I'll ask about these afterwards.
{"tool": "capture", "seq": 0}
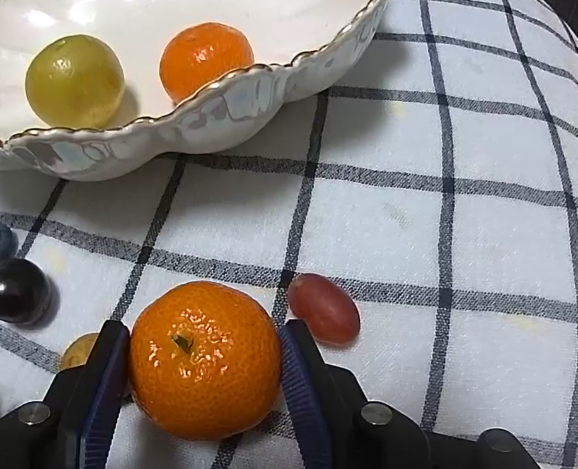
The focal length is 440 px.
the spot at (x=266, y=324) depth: 12 cm
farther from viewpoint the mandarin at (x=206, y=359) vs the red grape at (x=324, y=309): The red grape
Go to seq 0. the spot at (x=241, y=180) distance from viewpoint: 19 cm
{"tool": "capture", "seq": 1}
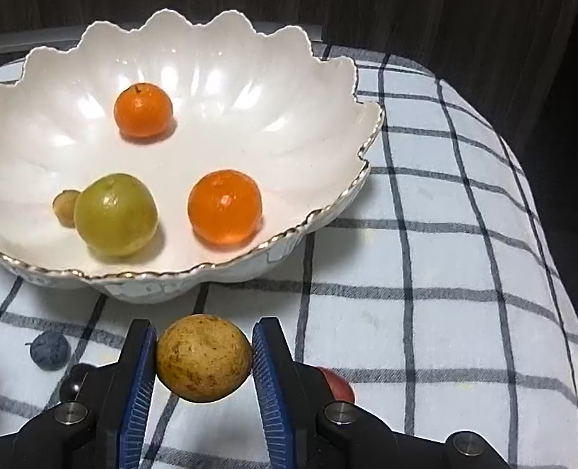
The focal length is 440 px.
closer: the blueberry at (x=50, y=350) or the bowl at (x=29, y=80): The blueberry
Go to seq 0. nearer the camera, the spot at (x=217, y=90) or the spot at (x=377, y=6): The spot at (x=217, y=90)
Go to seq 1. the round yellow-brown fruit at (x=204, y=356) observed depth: 11 cm
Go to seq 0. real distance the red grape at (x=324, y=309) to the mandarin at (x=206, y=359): 5 cm
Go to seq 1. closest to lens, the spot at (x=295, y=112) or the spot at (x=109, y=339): The spot at (x=109, y=339)
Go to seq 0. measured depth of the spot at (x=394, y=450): 7 cm
